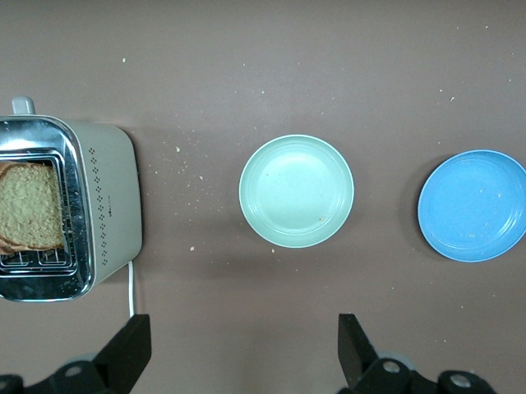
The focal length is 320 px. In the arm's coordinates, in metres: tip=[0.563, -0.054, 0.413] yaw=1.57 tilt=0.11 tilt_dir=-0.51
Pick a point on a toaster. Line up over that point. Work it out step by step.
Toaster: at (90, 156)
Where the gripper would land: (271, 193)
Offset right in the picture: about -0.235 m
Offset up in the picture: about 0.079 m
Picture right, in the arm's axes = (cos(yaw), sin(yaw)) = (cos(1.57), sin(1.57)) = (0.001, 1.000)
Picture up, in the arm's axes = (-sin(yaw), cos(yaw)) = (-1.000, 0.001)
Move = offset right * picture right + offset up * picture up = -0.235 * (0.001, 1.000) + 0.079 * (-1.000, 0.001) = (-0.079, -0.235) m
New position = tip + move = (0.563, -0.054) + (-0.079, -0.235) = (0.484, -0.289) m
Distance to move = sqrt((-0.079)^2 + (-0.235)^2) = 0.248 m
Already lined up (within 0.02 m)? 0.248 >= 0.02, so no
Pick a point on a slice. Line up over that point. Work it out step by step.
Slice: at (29, 205)
Where the gripper would land: (271, 193)
Offset right in the picture: about -0.283 m
Offset up in the picture: about 0.024 m (measured parallel to the ground, though from here the point appears below the landing spot)
Picture right, in the arm's axes = (cos(yaw), sin(yaw)) = (cos(1.57), sin(1.57)) = (0.001, 1.000)
Picture up, in the arm's axes = (-sin(yaw), cos(yaw)) = (-1.000, 0.001)
Move = offset right * picture right + offset up * picture up = -0.283 * (0.001, 1.000) + 0.024 * (-1.000, 0.001) = (-0.024, -0.283) m
New position = tip + move = (0.563, -0.054) + (-0.024, -0.283) = (0.539, -0.337) m
Distance to move = sqrt((-0.024)^2 + (-0.283)^2) = 0.284 m
Already lined up (within 0.02 m)? 0.284 >= 0.02, so no
